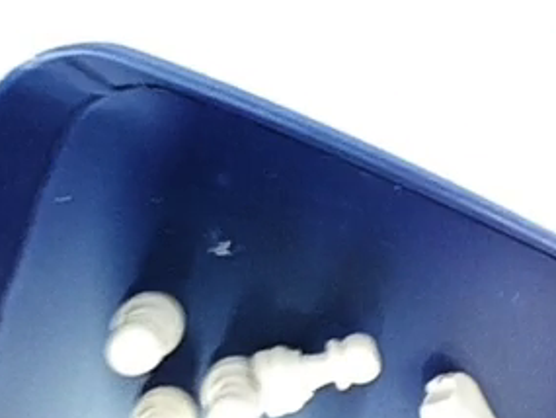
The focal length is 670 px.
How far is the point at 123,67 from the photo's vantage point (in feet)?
0.364

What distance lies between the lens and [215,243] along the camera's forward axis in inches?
6.29

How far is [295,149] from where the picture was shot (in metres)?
0.160

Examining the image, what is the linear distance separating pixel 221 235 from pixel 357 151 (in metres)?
0.064

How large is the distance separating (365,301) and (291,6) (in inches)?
2.92

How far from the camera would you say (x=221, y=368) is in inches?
6.01

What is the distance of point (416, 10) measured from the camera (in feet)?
0.529

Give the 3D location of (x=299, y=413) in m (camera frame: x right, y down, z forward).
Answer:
(0.006, 0.050, 0.161)

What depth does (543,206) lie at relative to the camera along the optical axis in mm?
164

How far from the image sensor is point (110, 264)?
159 mm

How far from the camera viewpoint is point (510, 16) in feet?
0.531

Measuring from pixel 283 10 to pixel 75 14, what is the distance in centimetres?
5.2

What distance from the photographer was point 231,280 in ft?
0.525

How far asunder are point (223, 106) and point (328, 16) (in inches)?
1.35

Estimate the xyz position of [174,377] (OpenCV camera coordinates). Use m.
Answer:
(-0.025, 0.041, 0.160)

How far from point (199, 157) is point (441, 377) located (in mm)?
79

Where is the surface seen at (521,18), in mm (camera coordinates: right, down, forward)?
(63, -50, 162)

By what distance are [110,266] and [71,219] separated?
0.015 m
